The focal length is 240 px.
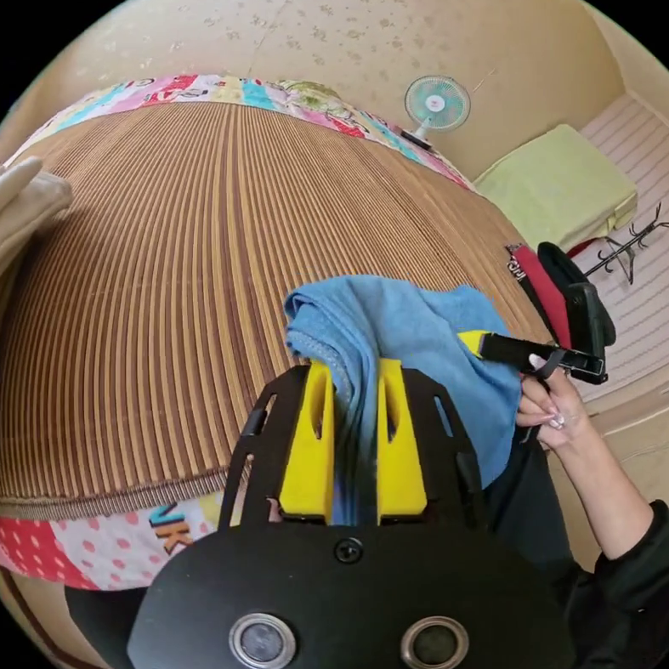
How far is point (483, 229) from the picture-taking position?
773 millimetres

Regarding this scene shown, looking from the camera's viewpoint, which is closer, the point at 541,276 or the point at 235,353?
the point at 235,353

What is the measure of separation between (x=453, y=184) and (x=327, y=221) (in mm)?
1013

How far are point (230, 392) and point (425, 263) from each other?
374 millimetres

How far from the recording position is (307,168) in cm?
42.4

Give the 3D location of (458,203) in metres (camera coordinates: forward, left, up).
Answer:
(0.799, -0.465, 0.528)

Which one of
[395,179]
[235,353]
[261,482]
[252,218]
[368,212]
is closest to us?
[261,482]

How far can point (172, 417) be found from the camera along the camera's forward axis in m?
0.14

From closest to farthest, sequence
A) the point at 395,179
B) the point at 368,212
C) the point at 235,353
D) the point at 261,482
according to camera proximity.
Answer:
the point at 261,482
the point at 235,353
the point at 368,212
the point at 395,179

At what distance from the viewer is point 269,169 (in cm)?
36.7

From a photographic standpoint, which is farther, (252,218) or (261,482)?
(252,218)

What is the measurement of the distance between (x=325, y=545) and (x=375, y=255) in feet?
1.15

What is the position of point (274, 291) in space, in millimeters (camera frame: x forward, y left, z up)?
(234, 58, 43)

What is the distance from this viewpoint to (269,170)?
0.36 m

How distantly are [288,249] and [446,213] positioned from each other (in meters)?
0.61

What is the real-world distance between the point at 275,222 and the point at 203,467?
280mm

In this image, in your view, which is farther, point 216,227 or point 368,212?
point 368,212

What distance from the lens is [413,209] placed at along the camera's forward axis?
535mm

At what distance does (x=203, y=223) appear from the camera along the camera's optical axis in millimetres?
252

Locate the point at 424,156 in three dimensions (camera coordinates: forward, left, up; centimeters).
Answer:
(106.8, -45.1, 98.3)

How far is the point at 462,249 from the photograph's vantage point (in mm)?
545

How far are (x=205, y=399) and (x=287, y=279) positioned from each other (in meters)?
0.14

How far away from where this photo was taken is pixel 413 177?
2.356ft
